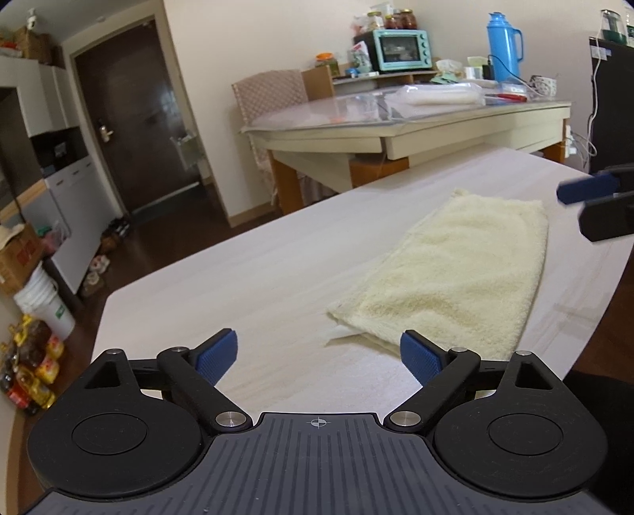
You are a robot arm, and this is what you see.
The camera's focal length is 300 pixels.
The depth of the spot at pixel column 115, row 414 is 5 cm.
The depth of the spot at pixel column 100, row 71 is 204 cm.
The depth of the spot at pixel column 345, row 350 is 22 cm.
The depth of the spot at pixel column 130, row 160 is 266 cm.
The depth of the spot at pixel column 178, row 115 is 263 cm.
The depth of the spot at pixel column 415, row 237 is 32 cm.
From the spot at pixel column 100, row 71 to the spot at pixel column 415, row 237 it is 363 cm.
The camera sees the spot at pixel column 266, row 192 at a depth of 195 cm.
